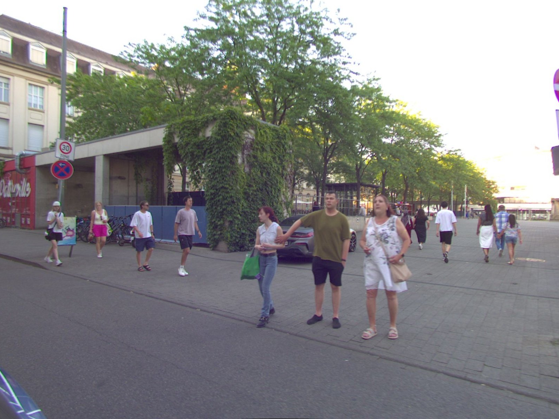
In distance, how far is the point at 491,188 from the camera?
75.2 metres

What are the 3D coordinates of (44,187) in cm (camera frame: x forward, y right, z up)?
(2405, -1613, 147)

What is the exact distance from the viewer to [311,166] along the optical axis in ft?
146

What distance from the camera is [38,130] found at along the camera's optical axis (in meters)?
41.9

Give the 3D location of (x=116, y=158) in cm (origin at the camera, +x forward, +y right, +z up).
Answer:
(1811, -841, 257)

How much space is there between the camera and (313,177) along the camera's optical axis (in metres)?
45.1

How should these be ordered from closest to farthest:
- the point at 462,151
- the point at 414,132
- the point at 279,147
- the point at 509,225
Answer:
the point at 509,225
the point at 279,147
the point at 414,132
the point at 462,151

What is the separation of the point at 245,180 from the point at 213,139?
1860mm

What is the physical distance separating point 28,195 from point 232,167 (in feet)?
65.3

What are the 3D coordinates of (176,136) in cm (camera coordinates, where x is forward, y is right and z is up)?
(1422, -417, 291)

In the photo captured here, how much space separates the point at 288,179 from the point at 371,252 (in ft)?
37.1

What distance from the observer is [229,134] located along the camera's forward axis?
12.4m

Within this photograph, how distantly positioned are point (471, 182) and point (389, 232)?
68.0 m

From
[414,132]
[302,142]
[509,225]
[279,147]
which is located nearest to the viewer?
[509,225]

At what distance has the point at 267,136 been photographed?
14221mm

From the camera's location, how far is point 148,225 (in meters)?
9.43

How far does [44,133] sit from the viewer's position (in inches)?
1661

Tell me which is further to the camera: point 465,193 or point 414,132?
point 465,193

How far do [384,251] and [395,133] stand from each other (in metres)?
29.8

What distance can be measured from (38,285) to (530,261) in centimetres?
1322

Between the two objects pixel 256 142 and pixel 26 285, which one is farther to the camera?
pixel 256 142

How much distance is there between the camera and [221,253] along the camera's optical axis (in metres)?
12.6

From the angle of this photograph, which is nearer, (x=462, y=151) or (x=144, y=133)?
(x=144, y=133)
